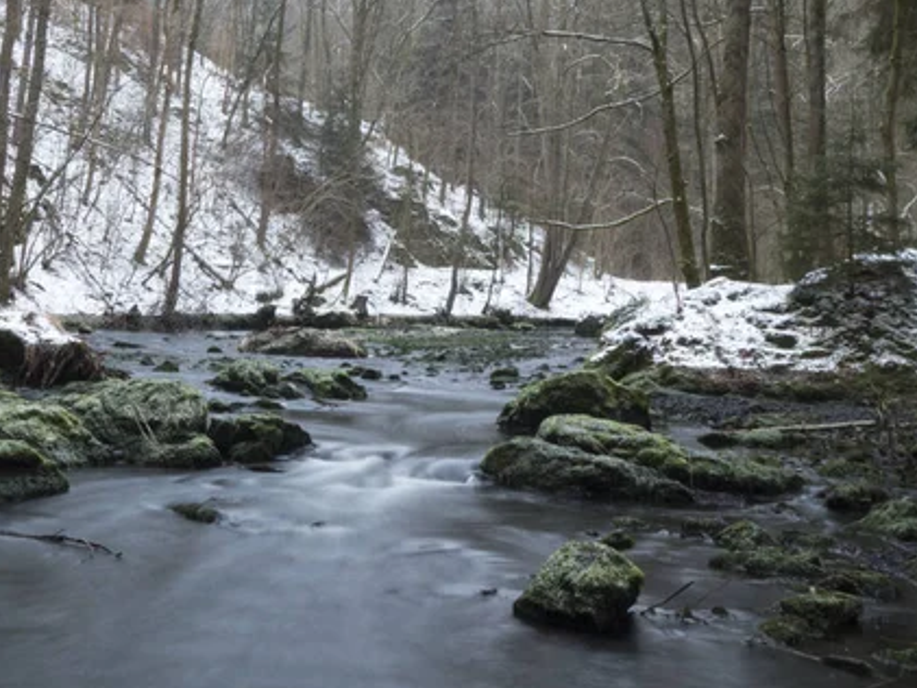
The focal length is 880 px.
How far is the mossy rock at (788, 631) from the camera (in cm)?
381.8
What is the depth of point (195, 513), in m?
5.67
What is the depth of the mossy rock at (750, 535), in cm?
505.1
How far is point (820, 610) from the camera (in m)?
3.93
